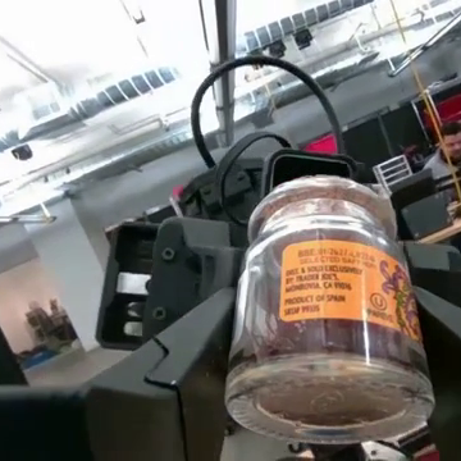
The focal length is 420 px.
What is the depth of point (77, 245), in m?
4.97
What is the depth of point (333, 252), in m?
0.08
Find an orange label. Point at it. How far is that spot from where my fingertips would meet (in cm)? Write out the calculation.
Where the fingertips would meet: pixel (317, 303), depth: about 10.9 cm
Orange label: pixel (345, 282), depth: about 7.9 cm
Ahead = object depth - fingertip depth = 7.9 - 10.9 = -3.0 cm
Right of the fingertips: about 0.2 cm
Down from the fingertips: about -0.9 cm
Straight-line distance = sqrt(ahead^2 + right^2 + down^2) = sqrt((-3.0)^2 + 0.2^2 + (-0.9)^2) = 3.1 cm
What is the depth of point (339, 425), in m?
0.08
